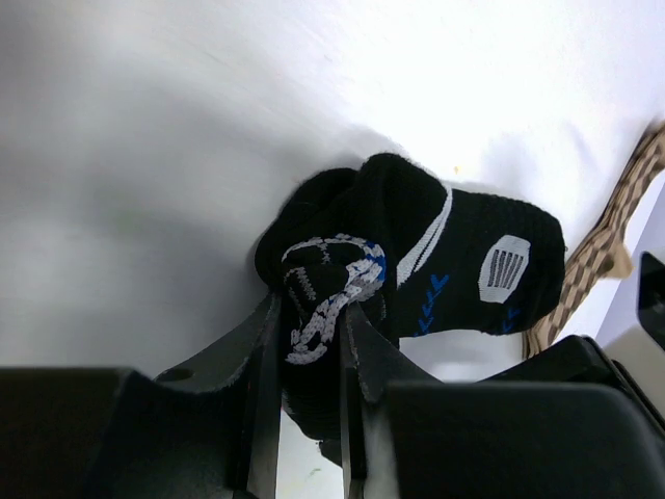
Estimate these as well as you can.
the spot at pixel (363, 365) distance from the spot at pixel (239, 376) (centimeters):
2.5
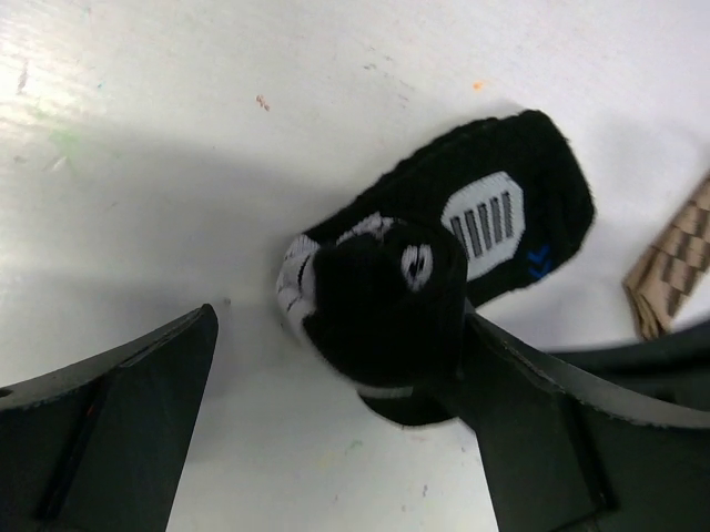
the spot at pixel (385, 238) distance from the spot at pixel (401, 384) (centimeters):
5.1
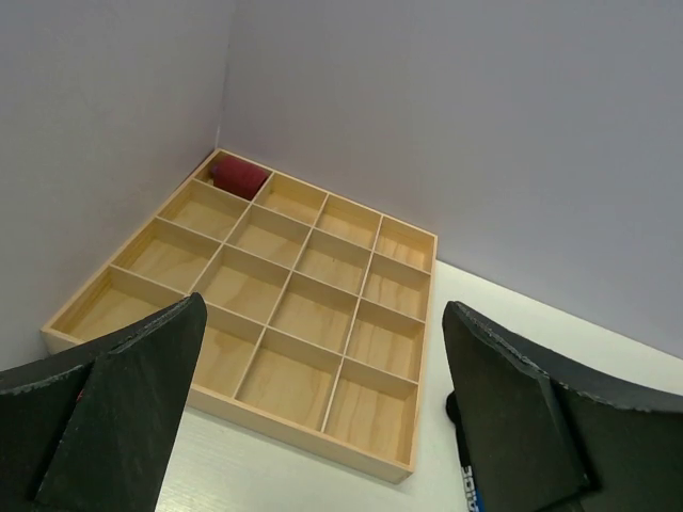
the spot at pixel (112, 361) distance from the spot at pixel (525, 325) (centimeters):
78.7
